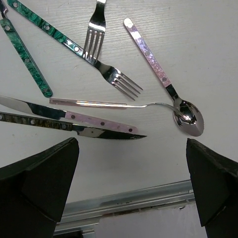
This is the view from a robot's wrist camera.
> How much do the fingers need to go left or right to get in line with the teal-handled fork @ column 63, row 40 in millimeters?
With respect to the gripper tips, the lateral displacement of the teal-handled fork @ column 63, row 40 is 102 mm left.
> How much approach distance remains between the fingertips and the pink-handled knife @ column 90, row 120 in millimeters?
The approach-axis offset between the TCP and the pink-handled knife @ column 90, row 120 is 113 mm.
> In which lateral direction, left or right, does the pink-handled spoon @ column 155, row 67 sit relative to the gripper?
In this image, the pink-handled spoon @ column 155, row 67 sits on the gripper's right.
> left/right distance from the fingertips to the pink-handled knife @ column 90, row 120
(in millimeters)
Measured left/right from the fingertips, the pink-handled knife @ column 90, row 120 sits 71 mm left.
> Tell me the along-axis distance from the gripper's tips to the teal-handled fork @ column 63, row 40. (in millimeters)
Depth-wise, along the approach, the teal-handled fork @ column 63, row 40 lies in front of the fingers by 177 mm.
> How much does the wrist need to advance for the fingertips to be even with the pink-handled spoon @ column 155, row 67 in millimeters?
The gripper's remaining advance to be level with the pink-handled spoon @ column 155, row 67 is 175 mm.
